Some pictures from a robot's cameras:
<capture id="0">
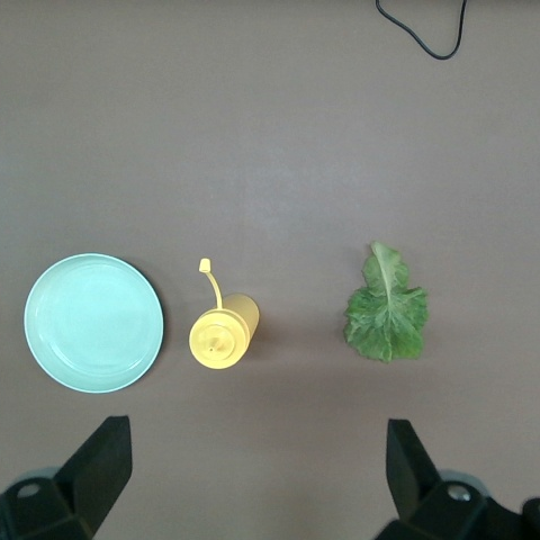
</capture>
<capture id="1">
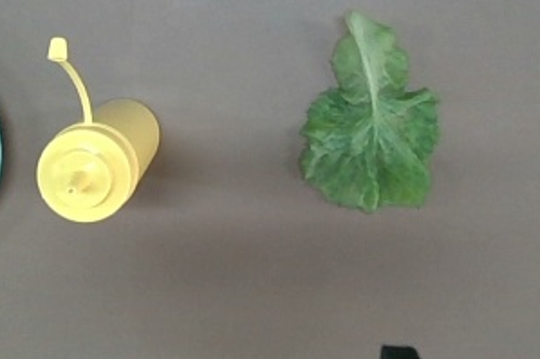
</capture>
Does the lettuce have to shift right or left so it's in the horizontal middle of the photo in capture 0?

left

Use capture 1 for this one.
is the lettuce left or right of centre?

right

